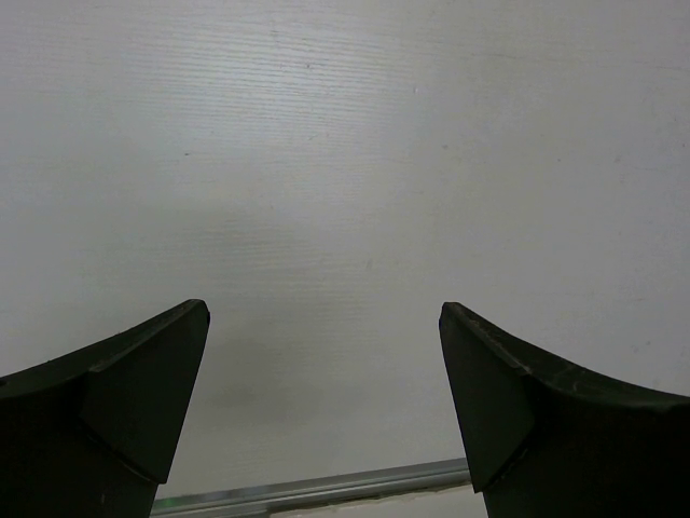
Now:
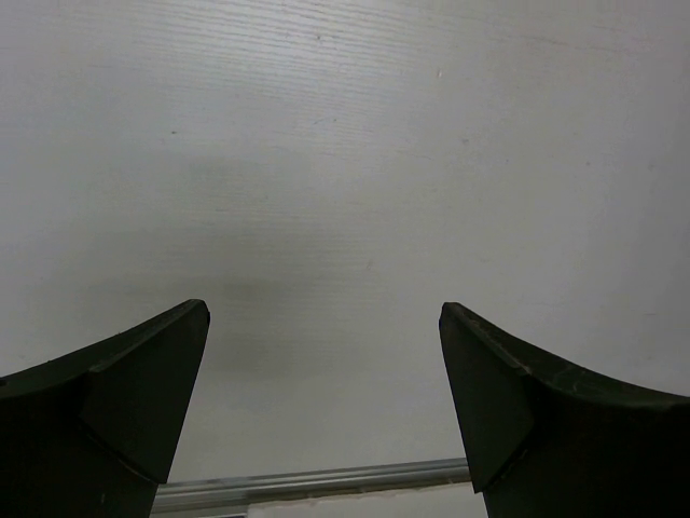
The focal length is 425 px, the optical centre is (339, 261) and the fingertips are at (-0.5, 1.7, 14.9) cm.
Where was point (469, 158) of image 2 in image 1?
[450, 162]
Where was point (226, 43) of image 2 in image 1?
[229, 75]
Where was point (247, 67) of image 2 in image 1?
[248, 94]
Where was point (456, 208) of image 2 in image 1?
[444, 208]
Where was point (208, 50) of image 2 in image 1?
[214, 82]
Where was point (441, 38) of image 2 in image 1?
[414, 60]
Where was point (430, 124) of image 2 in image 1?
[413, 134]
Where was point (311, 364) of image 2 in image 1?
[319, 368]
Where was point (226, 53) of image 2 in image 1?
[230, 83]
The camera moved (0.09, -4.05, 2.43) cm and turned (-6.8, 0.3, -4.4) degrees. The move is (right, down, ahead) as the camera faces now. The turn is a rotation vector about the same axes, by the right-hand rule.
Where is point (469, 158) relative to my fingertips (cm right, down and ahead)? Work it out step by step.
In image 1: (450, 162)
Lens distortion: small
With the camera's turn undone = (450, 162) rotated by (6.8, -0.3, 4.4) degrees = (461, 116)
Shift in y = 116 - 158 = -42 px
Pixels from centre = 116 - 261 = -145 px
Depth = (focal length * move down - pixels from centre * move ahead) / shift = (425 * (-4.05) - (-145) * 2.43) / (-42) = (-1721.25 - (-352.35)) / (-42) = -1368.9 / (-42) = 32.6 cm
Right of the camera = (x - centre x) * depth / focal length = (469 - 339) * 32.6 / 425 = 10.0 cm
Down from the camera = (y - centre y) * depth / focal length = (158 - 261) * 32.6 / 425 = -7.9 cm
From the fingertips = (right, down, depth) - fingertips = (10.0, -7.9, 32.6) - (-0.5, 1.7, 14.9) = (10.5, -9.6, 17.7) cm
Is that point where the fingertips would close? no
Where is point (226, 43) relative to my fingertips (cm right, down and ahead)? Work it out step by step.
In image 1: (229, 75)
Lens distortion: small
With the camera's turn undone = (229, 75) rotated by (6.8, -0.3, 4.4) degrees = (237, 2)
Shift in y = 2 - 43 = -41 px
Pixels from centre = 2 - 261 = -259 px
Depth = (focal length * move down - pixels from centre * move ahead) / shift = (425 * (-4.05) - (-259) * 2.43) / (-41) = (-1721.25 - (-629.37)) / (-41) = -1091.88 / (-41) = 26.6 cm
Right of the camera ~ -7.2 cm
Down from the camera ~ -13.8 cm
From the fingertips = (right, down, depth) - fingertips = (-7.2, -13.8, 26.6) - (-0.5, 1.7, 14.9) = (-6.7, -15.5, 11.7) cm
Is that point where the fingertips would close? no
